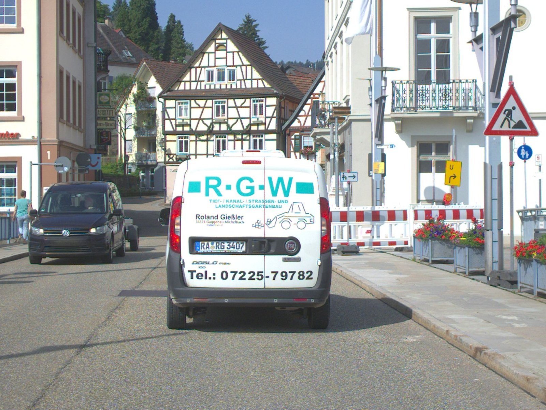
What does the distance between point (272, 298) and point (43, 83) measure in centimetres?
3281

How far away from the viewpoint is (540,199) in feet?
109

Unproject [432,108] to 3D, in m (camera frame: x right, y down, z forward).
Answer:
(4.59, -2.76, 33.66)

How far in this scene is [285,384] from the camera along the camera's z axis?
9001 millimetres

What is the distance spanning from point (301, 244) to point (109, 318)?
2823 mm

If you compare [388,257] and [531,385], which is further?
[388,257]

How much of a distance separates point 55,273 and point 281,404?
14.0 m

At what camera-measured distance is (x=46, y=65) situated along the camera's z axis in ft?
141

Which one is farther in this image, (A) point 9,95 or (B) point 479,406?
(A) point 9,95

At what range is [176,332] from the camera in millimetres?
12179

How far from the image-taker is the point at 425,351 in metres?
10.8

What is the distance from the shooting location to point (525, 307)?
13873 millimetres

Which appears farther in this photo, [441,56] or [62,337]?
[441,56]

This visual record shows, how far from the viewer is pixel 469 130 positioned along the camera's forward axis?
110 ft

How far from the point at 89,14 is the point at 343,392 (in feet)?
142

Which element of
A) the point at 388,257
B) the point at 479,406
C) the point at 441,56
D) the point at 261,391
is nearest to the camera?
the point at 479,406

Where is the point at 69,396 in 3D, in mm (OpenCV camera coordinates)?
(-1454, 1362, 8384)

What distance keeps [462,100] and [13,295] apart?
772 inches

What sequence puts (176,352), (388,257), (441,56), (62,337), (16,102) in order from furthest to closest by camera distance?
(16,102)
(441,56)
(388,257)
(62,337)
(176,352)

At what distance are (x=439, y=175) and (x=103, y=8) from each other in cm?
2385

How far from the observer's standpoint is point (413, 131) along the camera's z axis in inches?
1326

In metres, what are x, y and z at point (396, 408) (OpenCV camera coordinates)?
(0.84, 1.38, 7.98)

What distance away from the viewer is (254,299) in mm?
11908
